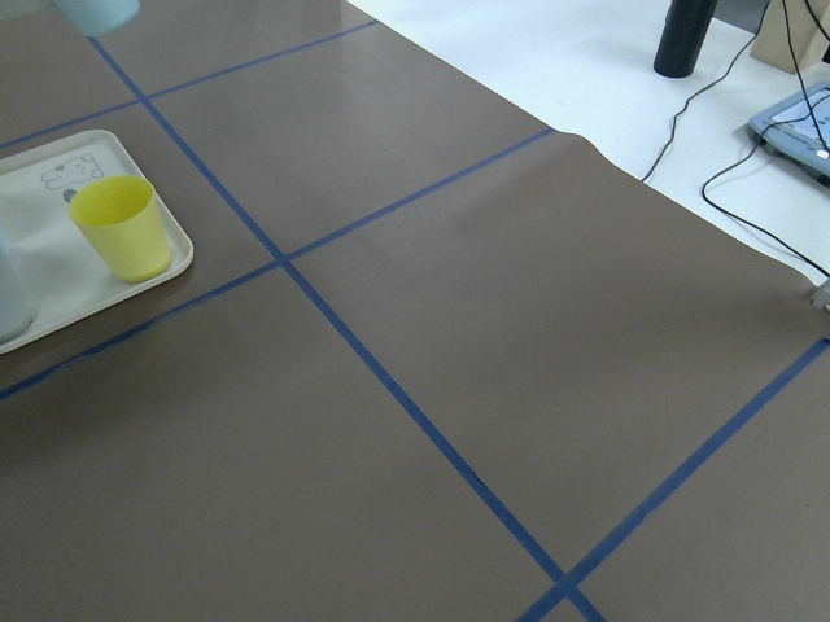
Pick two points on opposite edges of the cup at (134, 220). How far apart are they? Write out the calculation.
Actual size ≈ 7.1 cm
Edges: (96, 250), (157, 204)
Size in the image = √((157 - 96)² + (250 - 204)²) = 76 px
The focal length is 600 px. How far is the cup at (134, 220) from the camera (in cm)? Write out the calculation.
Distance from the camera = focal length × actual size / size in the image = 600 × 7.1 / 76 = 56.1 cm
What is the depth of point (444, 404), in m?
0.507
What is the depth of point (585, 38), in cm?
117.3
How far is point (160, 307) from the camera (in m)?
0.581
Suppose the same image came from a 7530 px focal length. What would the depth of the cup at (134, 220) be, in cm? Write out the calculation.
Distance from the camera = focal length × actual size / size in the image = 7530 × 7.1 / 76 = 703.5 cm
